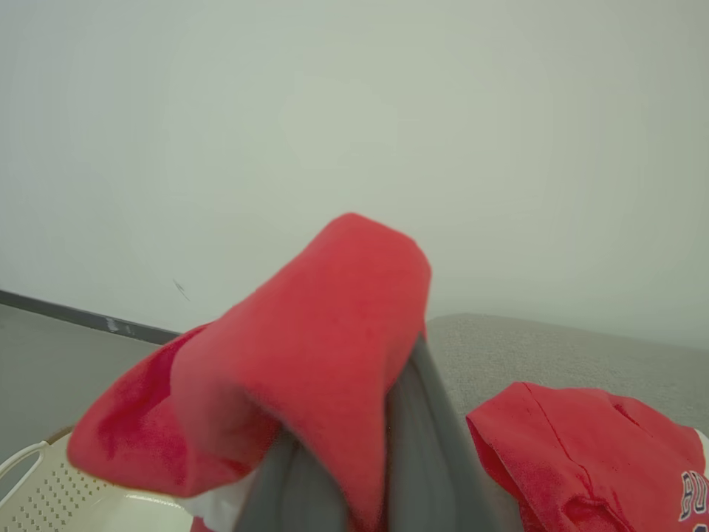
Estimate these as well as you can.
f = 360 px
Which of these two is further from the camera: the surface at (675, 114), the surface at (612, 318)?
=> The surface at (612, 318)
From the camera's point of view, is the surface at (427, 94) or the surface at (13, 158) farther away?
=> The surface at (13, 158)
distance from camera to the surface at (535, 100) in m?
=> About 0.437 metres
Checking: how far is the surface at (640, 374) from my camera right now in m?
=> About 0.357 metres
Say the depth of the surface at (436, 331). [m]
=> About 0.439 metres
